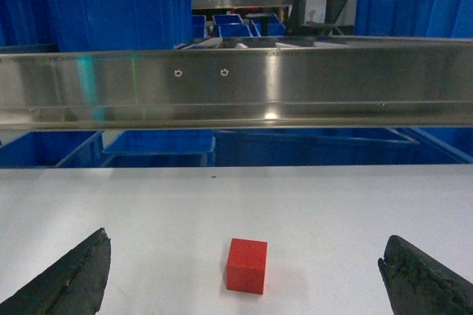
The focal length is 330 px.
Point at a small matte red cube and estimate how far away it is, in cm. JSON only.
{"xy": [246, 266], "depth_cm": 30.1}
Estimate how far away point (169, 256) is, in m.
0.36
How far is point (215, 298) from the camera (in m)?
0.31
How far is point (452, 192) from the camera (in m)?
0.45
